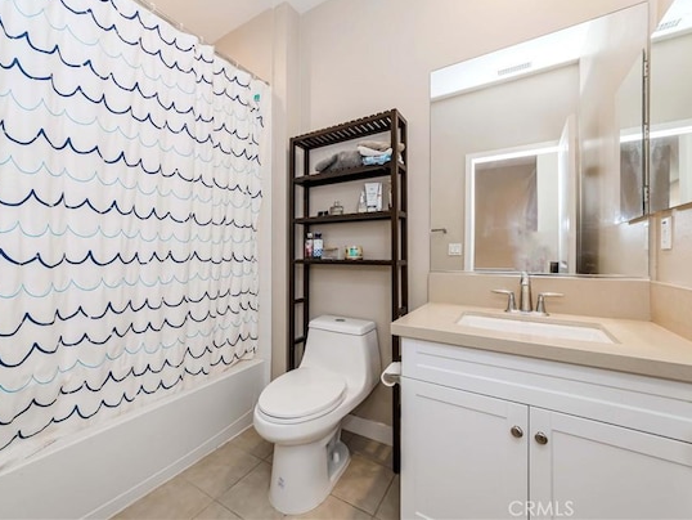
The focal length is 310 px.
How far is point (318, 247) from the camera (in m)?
1.89
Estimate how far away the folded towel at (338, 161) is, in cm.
176.4
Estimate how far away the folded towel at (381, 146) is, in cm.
164.5
